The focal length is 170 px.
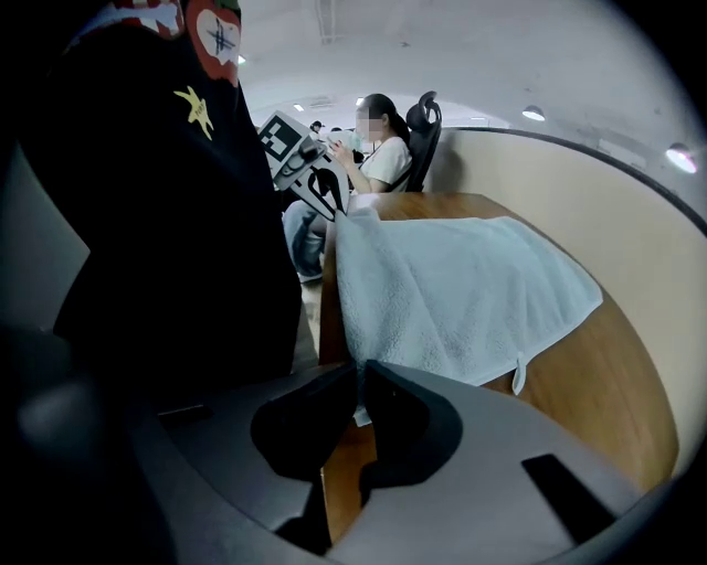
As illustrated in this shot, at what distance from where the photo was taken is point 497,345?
13.9 centimetres

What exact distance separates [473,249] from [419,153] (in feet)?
2.15

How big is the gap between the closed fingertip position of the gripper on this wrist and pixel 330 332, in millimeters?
64

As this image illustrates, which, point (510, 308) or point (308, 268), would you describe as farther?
point (308, 268)

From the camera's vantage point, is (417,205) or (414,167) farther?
(414,167)

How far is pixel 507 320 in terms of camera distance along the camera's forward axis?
152mm

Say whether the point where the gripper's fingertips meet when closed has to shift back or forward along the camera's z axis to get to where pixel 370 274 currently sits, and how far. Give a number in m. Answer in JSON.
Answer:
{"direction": "forward", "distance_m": 0.072}

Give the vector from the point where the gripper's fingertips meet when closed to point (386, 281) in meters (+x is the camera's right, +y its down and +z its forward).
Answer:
(0.034, -0.051, 0.068)

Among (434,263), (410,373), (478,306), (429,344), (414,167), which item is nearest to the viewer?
(410,373)

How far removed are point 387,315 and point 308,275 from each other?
1.03 meters

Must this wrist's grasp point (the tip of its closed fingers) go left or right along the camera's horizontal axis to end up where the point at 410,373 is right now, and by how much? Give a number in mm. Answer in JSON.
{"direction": "right", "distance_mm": 35}

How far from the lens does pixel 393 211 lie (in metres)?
0.40

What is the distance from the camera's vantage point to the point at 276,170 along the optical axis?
20.3cm

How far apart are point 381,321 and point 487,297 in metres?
0.14

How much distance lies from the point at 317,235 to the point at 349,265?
75.1 centimetres

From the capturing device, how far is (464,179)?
2.029ft

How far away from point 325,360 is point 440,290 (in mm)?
145

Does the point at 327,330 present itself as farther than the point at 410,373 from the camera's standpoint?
Yes

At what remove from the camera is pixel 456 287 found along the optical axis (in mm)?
186

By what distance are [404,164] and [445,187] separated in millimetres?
270

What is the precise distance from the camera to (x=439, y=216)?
14.46 inches

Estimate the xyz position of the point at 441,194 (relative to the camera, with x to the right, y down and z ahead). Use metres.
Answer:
(0.280, -0.299, 0.512)

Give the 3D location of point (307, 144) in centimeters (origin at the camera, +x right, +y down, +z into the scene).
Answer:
(-7.9, -20.4, 20.1)

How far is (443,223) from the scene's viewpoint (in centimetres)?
32.4

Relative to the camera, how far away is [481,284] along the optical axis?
7.45 inches

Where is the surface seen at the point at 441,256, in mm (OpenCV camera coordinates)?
(119, -35, 232)

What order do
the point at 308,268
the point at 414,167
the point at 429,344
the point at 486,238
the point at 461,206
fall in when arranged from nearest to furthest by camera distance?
the point at 429,344 → the point at 486,238 → the point at 461,206 → the point at 414,167 → the point at 308,268
